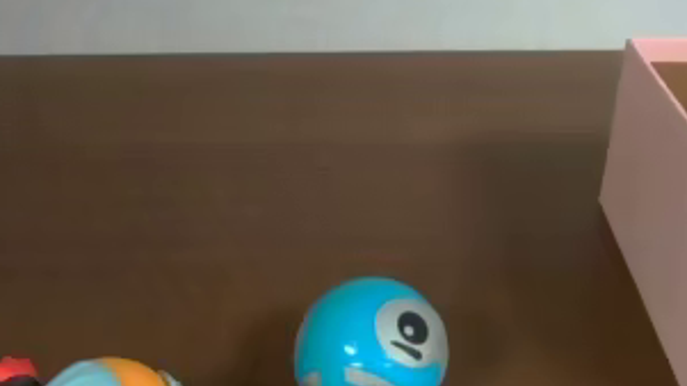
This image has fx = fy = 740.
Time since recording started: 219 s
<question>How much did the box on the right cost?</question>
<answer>Can't tell from the photo.</answer>
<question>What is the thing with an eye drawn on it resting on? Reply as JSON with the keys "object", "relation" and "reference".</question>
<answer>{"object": "blue ball", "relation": "on", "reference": "brown table"}</answer>
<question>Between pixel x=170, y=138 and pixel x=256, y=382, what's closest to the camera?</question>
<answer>pixel x=256, y=382</answer>
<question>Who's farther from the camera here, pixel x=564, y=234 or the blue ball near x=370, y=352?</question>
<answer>pixel x=564, y=234</answer>
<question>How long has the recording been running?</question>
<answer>The recording has been running for 219 seconds.</answer>
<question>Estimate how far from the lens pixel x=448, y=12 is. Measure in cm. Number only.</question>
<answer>59.5</answer>
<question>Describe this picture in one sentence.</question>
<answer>A shiny blue ball with a cartoon eye sits on a dark brown surface, with part of a pink box at the right and partly visible colourful objects at the bottom left.</answer>
